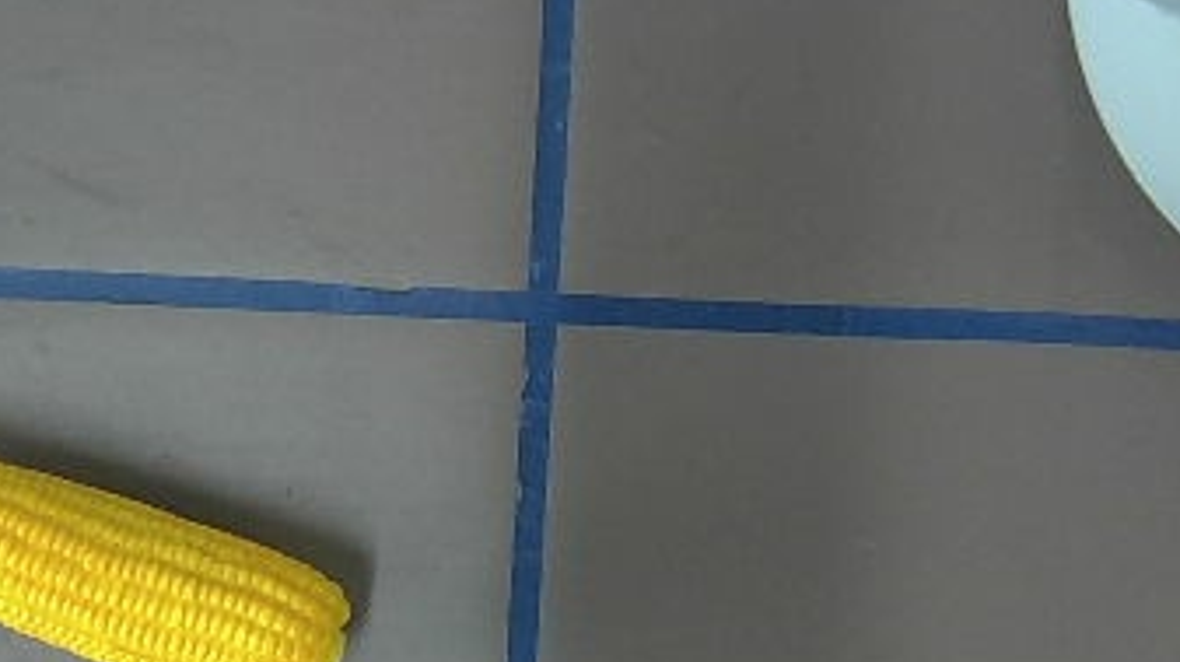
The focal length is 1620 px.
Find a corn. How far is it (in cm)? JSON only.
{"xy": [197, 611], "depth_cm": 48.3}
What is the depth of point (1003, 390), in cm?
52.4
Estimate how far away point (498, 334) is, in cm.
51.9
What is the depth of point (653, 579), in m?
0.530
